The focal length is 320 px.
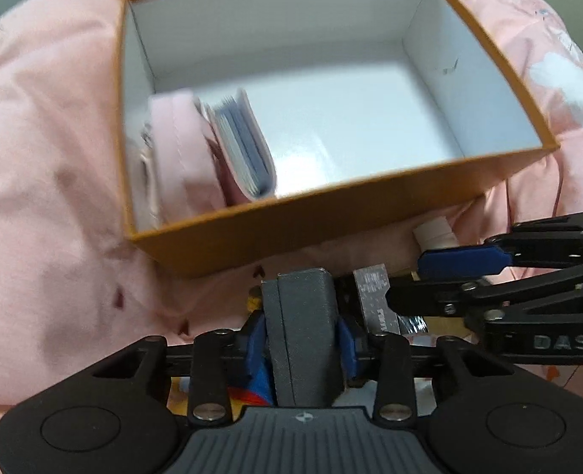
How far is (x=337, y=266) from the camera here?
0.824ft

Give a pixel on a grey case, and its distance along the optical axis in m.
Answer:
(303,322), 0.144 m

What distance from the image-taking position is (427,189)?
192 mm

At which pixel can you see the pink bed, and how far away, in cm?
(46, 172), 12.5 cm

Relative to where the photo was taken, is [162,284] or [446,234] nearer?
[162,284]

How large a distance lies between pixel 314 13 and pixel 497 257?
27.7 cm

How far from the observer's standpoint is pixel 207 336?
98 millimetres

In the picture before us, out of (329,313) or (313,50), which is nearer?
(329,313)

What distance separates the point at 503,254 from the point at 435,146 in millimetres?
184

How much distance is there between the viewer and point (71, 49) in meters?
0.160

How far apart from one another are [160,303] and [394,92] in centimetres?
30.4

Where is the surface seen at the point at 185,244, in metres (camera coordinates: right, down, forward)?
(-0.052, 0.004, 0.151)

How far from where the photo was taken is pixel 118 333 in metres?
0.154

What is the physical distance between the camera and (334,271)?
250mm

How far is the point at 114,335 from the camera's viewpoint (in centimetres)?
15.0

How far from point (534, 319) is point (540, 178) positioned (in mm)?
260

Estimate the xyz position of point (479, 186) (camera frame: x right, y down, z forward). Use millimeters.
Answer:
(160, -44, 234)

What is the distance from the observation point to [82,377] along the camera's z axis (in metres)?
0.063

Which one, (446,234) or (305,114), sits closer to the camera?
(446,234)
